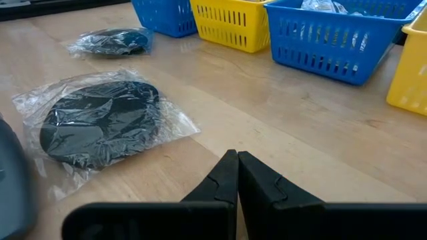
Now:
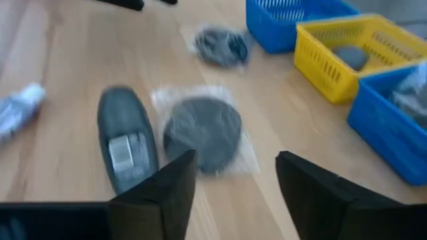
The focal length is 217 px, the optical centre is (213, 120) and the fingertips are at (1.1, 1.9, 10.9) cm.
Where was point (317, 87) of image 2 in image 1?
[231, 46]
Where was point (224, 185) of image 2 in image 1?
[154, 161]
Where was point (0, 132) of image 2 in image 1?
out of view
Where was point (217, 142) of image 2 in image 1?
[126, 118]
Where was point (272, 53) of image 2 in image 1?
[178, 36]
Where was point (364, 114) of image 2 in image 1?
[283, 37]
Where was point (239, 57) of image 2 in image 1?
[138, 44]
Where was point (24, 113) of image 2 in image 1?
out of view
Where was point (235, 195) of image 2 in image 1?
[171, 166]
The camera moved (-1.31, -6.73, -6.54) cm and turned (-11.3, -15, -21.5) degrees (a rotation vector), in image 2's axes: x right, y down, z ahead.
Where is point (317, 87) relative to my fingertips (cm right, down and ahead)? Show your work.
Same point in image 1: (231, 46)
Lens distortion: small
With the camera's turn undone = (231, 46) rotated by (11.3, 15, 21.5) degrees = (335, 13)
Shift in y = 13 - 87 = -74 px
Pixels from centre = 13 - 120 = -107 px
Depth = (focal length × move down - pixels from centre × move ahead) / shift = (217 × (-6.73) - (-107) × (-6.54)) / (-74) = (-1460.41 - 699.78) / (-74) = -2160.19 / (-74) = 29.2 cm
Right of the camera = (x - centre x) × depth / focal length = (317 - 213) × 29.2 / 217 = 14.0 cm
Down from the camera = (y - centre y) × depth / focal length = (87 - 120) × 29.2 / 217 = -4.4 cm
Offset = (right, down, depth) - fingertips = (14.0, -4.4, 29.2) - (1.1, 1.9, 10.9) = (12.9, -6.3, 18.3) cm
Would closing now pinch that exact spot? no
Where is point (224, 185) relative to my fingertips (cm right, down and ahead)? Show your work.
Same point in image 1: (154, 161)
Lens distortion: small
With the camera's turn undone = (154, 161) rotated by (11.3, 15, 21.5) degrees = (209, 105)
Shift in y = 105 - 185 = -80 px
Pixels from centre = 105 - 120 = -15 px
Depth = (focal length × move down - pixels from centre × move ahead) / shift = (217 × (-6.73) - (-15) × (-6.54)) / (-80) = (-1460.41 - 98.1) / (-80) = -1558.51 / (-80) = 19.5 cm
Right of the camera = (x - centre x) × depth / focal length = (224 - 213) × 19.5 / 217 = 1.0 cm
Down from the camera = (y - centre y) × depth / focal length = (185 - 120) × 19.5 / 217 = 5.8 cm
Offset = (right, down, depth) - fingertips = (1.0, 5.8, 19.5) - (1.1, 1.9, 10.9) = (-0.1, 3.9, 8.6) cm
Would closing now pinch that exact spot? no
